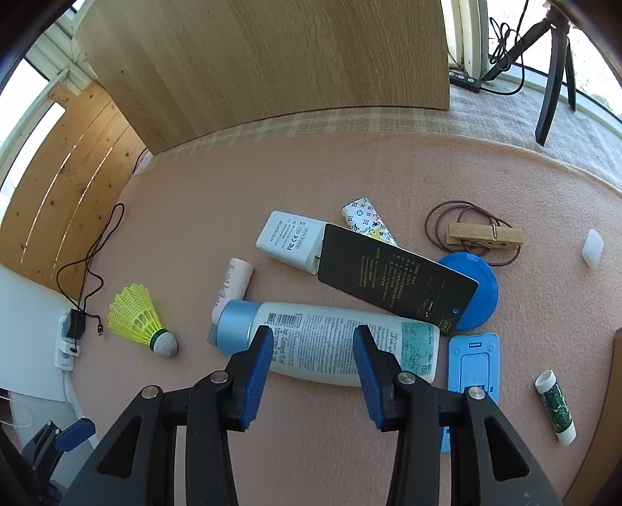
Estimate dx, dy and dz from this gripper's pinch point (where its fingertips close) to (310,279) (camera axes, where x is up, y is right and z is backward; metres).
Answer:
(0.029, -0.002, -0.047)

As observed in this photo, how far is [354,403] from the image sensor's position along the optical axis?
0.448 ft

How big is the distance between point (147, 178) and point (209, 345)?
39.1 cm

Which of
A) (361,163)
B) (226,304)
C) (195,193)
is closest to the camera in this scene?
(226,304)

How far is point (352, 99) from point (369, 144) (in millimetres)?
79

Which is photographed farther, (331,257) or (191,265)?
(191,265)

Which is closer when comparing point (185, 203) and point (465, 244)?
point (465, 244)

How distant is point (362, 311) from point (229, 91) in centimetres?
32.0

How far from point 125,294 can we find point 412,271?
0.250 metres

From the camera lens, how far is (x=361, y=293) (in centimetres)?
15.4

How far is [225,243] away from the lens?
0.220 metres

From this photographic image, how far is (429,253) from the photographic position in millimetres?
152

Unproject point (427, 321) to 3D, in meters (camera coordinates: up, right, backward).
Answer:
(-0.031, 0.069, -0.131)

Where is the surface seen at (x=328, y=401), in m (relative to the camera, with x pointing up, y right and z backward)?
(-0.088, 0.011, -0.142)

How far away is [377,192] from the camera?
18.2 centimetres

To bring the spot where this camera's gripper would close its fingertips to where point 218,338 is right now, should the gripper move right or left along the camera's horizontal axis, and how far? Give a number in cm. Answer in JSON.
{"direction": "left", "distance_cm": 6.7}

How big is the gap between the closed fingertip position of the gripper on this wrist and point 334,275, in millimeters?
47

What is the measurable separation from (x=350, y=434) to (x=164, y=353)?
17.3 cm

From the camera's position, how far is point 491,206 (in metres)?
0.144

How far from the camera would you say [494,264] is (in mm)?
131

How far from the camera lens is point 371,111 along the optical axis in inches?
8.71

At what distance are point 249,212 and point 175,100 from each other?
10.66 inches

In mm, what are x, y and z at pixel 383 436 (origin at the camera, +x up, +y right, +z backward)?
(-107, 46, -122)

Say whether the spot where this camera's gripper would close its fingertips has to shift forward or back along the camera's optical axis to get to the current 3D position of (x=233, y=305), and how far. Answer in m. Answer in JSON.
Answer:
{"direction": "forward", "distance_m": 0.031}

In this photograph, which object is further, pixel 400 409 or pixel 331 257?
pixel 331 257

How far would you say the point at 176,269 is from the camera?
235 millimetres

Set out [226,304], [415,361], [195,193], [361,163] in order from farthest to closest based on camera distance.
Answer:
[195,193] → [361,163] → [226,304] → [415,361]
